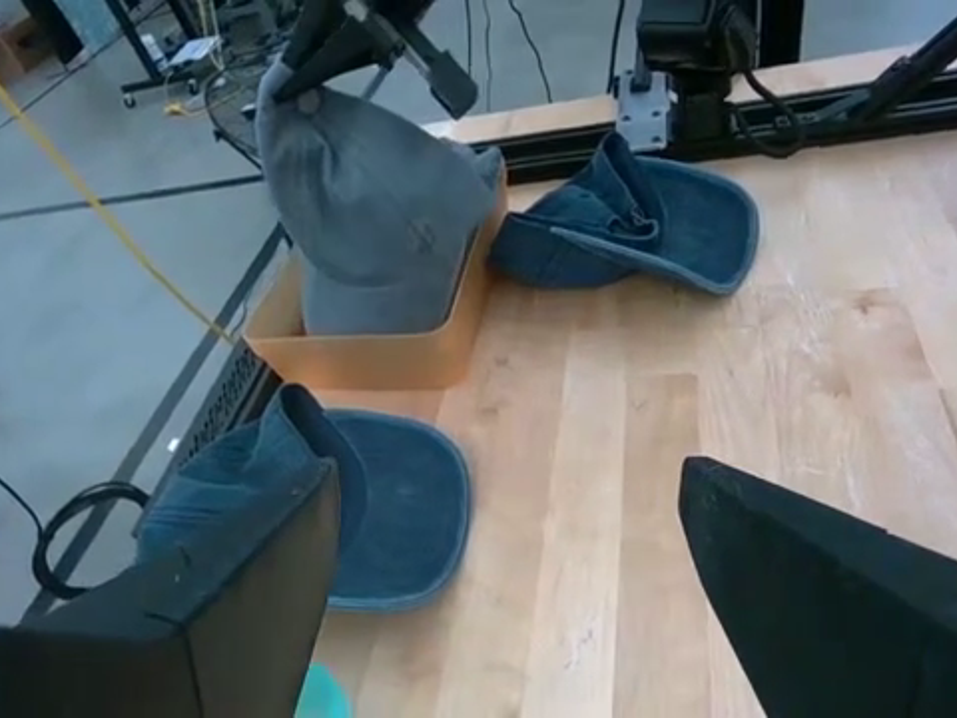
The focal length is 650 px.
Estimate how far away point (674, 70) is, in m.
0.607
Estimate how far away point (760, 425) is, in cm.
41.4
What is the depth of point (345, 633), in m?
0.396
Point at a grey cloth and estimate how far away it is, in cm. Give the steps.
Location: (381, 190)
Opposite edges: (304, 323), (389, 112)
Size in the image = √((389 - 304)² + (323 - 112)²) = 227 px
Real size ≈ 18.8 cm
Distance = focal length · real size / size in the image = 650 · 18.8 / 227 = 53.8 cm
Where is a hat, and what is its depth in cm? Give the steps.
Location: (646, 216)
Opposite edges: (529, 209), (756, 217)
Size in the image = √((756 - 529)² + (217 - 209)²) = 227 px
Real size ≈ 19.3 cm
Distance = focal length · real size / size in the image = 650 · 19.3 / 227 = 55.3 cm
